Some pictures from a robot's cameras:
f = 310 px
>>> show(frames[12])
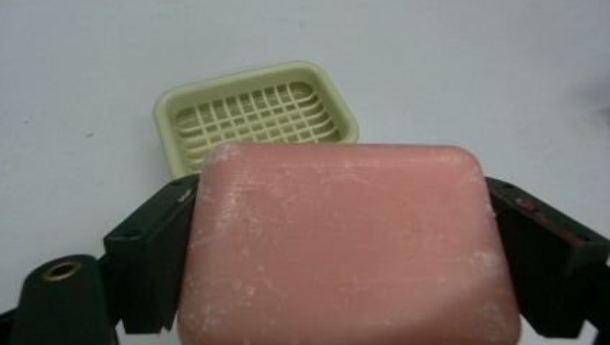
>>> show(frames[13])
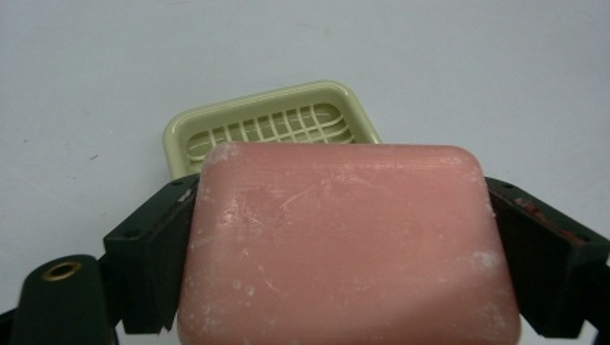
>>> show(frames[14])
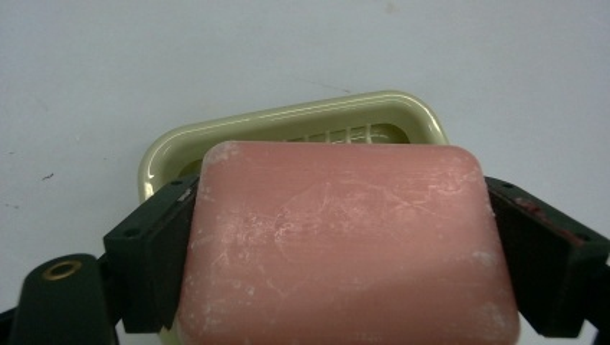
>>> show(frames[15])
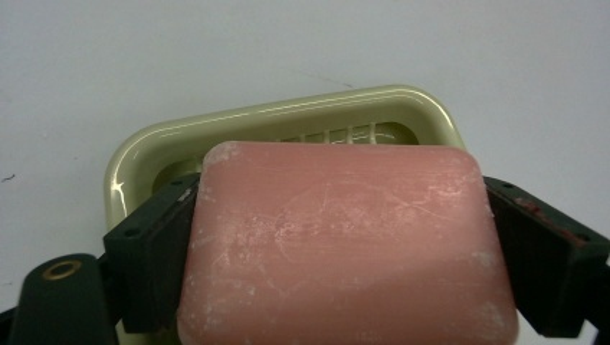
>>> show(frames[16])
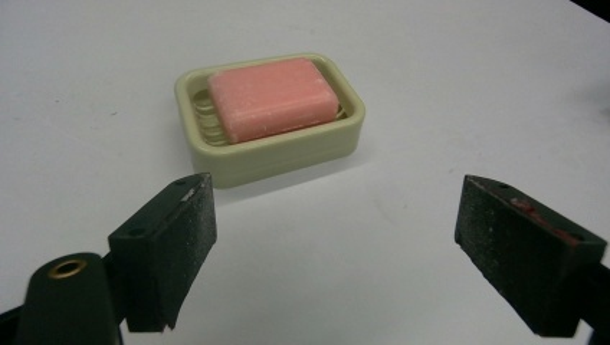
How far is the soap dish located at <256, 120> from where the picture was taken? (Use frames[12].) 0.228m
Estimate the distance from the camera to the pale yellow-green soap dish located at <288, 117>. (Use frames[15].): 0.111m
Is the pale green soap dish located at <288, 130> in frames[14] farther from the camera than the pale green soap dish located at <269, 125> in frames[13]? nope
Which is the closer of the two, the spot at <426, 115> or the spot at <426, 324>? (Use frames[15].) the spot at <426, 324>
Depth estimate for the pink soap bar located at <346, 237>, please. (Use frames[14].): 0.066m
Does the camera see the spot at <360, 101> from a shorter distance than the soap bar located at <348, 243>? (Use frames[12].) nope
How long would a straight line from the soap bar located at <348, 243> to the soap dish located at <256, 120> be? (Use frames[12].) 0.176m
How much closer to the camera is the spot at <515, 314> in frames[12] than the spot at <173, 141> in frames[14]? 0.052m
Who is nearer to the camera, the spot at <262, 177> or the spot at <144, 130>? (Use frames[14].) the spot at <262, 177>
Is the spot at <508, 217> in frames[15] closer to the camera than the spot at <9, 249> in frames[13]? yep
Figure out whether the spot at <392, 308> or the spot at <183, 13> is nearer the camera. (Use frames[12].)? the spot at <392, 308>
